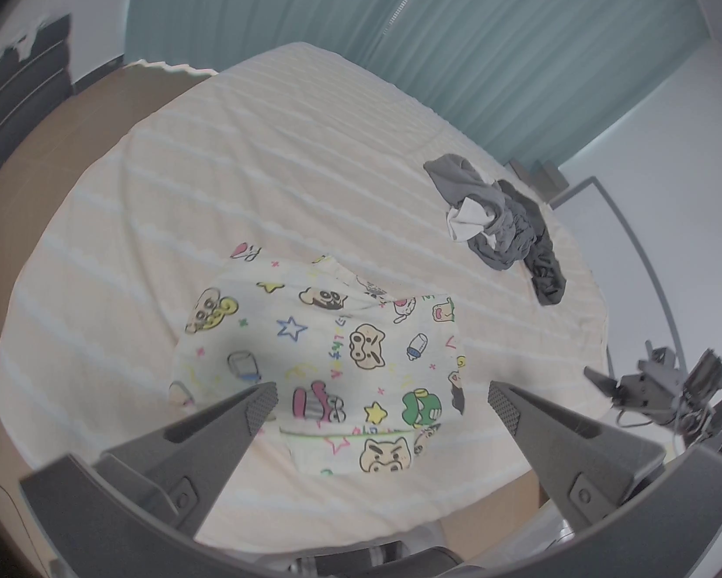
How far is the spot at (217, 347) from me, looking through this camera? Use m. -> 0.177 m
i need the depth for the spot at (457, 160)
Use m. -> 0.502 m
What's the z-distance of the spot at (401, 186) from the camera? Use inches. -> 18.3 in
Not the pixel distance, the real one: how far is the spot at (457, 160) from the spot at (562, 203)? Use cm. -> 153.5 cm
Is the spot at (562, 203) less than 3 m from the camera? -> Yes
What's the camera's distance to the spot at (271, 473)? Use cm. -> 17.4 cm
